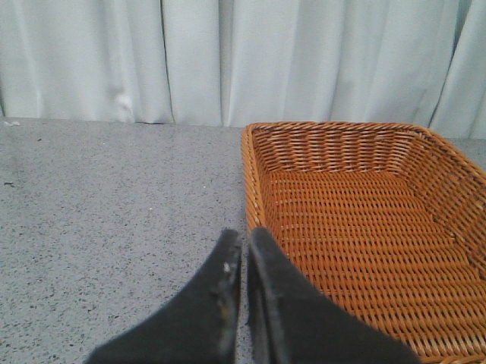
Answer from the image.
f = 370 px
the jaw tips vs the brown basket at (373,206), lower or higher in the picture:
lower
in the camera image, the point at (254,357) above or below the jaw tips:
below
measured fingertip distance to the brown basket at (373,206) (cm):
33.1
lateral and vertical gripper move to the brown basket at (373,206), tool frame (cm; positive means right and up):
14.8, -11.4
